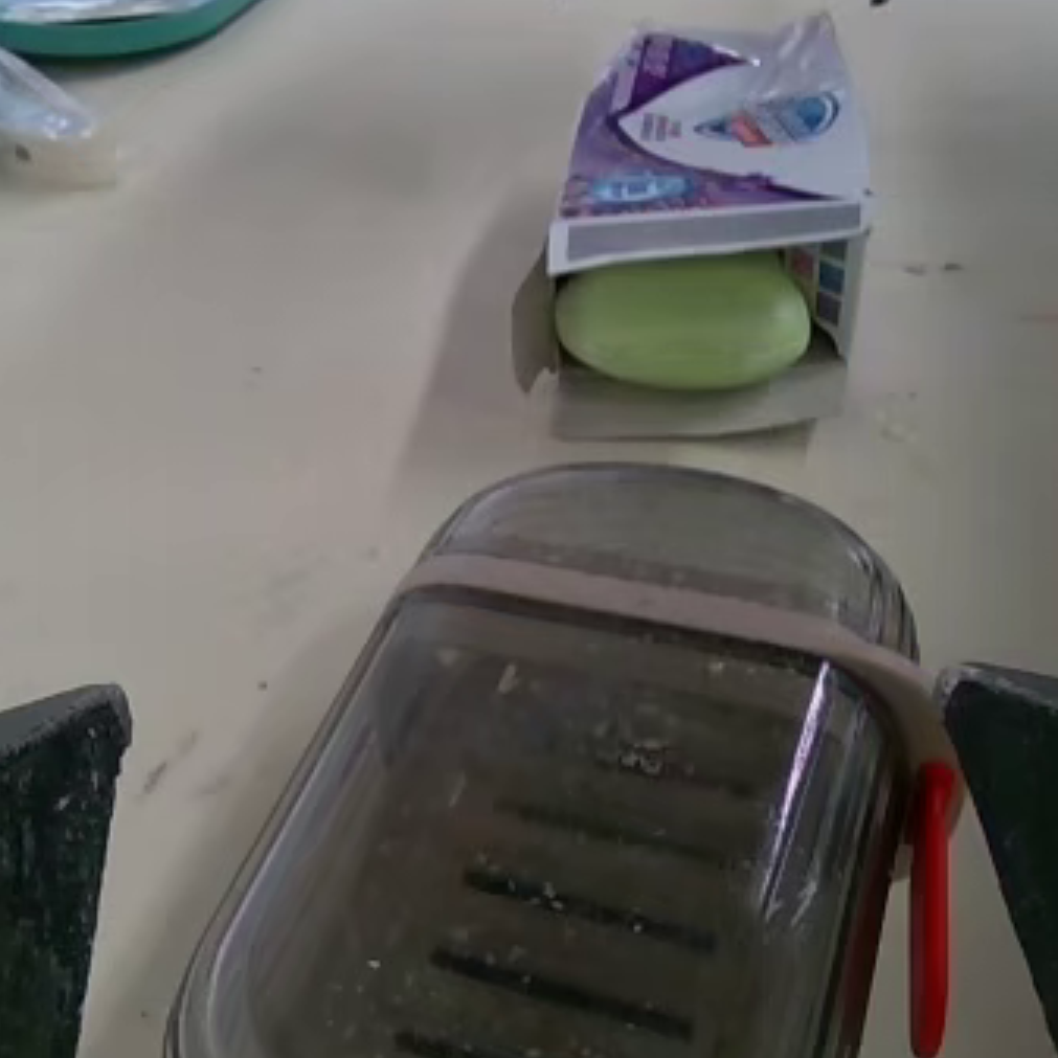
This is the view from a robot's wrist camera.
So the gripper opens to 4 cm. Is the green soap bar narrow enough for it?
Yes
For the case near (563, 893) to reach the location of the green soap bar near (685, 324), what distances along the camera's left/right, up/down and forward/back are needed? [cm]
3.6 cm to the right, then 7.9 cm up, then 11.4 cm forward
